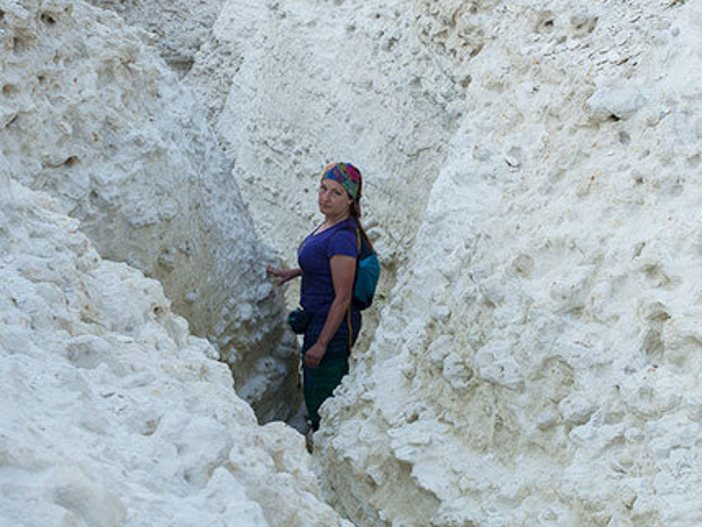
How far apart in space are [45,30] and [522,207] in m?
1.97

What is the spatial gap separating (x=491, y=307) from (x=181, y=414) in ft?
5.61

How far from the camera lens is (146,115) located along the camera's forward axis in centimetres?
461

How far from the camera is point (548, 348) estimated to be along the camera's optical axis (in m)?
3.60

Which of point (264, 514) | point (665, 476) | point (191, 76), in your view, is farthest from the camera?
point (191, 76)

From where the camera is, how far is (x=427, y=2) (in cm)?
538

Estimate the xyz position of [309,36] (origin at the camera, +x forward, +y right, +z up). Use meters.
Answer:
(6.27, -0.24, 1.27)

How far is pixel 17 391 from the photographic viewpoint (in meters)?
2.21

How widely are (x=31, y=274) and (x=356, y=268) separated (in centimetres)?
193

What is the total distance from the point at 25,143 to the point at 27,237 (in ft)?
4.12

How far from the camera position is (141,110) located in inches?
181

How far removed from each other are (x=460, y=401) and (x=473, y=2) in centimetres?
194

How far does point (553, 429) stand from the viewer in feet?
11.5

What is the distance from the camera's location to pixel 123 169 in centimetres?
438

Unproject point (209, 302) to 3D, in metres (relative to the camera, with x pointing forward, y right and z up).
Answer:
(4.72, -0.61, -0.17)

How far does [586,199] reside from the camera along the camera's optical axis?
12.5ft

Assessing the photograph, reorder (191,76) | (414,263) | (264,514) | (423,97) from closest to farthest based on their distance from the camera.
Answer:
(264,514)
(414,263)
(423,97)
(191,76)

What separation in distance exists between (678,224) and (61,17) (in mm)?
2493

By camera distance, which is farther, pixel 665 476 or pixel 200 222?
pixel 200 222

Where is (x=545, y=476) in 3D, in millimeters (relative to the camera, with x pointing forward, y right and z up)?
(3468, 614, -675)

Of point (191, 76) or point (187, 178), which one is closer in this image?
point (187, 178)

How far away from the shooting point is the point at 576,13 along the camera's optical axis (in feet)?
14.3

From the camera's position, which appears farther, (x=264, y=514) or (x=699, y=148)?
(x=699, y=148)
